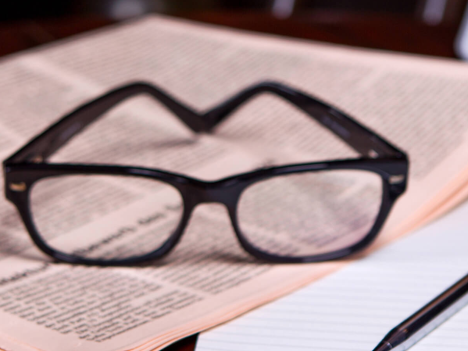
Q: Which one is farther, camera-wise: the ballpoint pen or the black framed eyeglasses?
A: The black framed eyeglasses.
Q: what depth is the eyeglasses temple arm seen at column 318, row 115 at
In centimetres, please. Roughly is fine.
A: 54 cm.
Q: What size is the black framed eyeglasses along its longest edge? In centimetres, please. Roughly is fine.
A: 15 cm.
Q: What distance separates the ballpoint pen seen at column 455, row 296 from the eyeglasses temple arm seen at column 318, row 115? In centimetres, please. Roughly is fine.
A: 13 cm.
